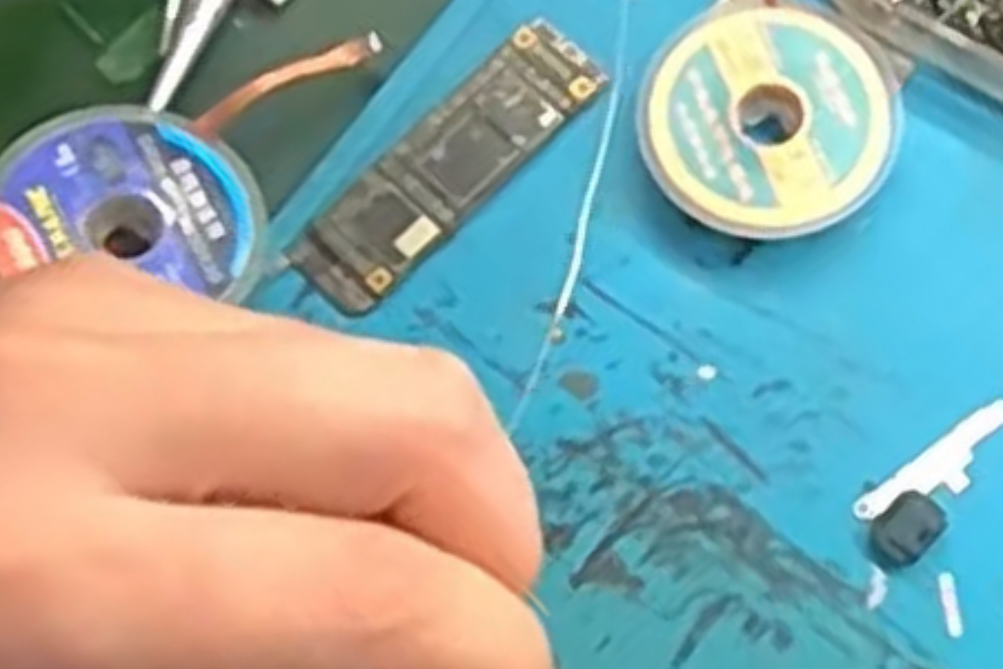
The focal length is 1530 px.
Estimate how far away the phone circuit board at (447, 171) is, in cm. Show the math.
Edge pixels: (314, 291), (574, 44)
Physical size ≈ 6.5 cm
Apparent size = √((574 - 314)² + (291 - 44)²) = 359 px
Distance from the camera = focal length × physical size / apparent size = 1530 × 6.5 / 359 = 27.7 cm
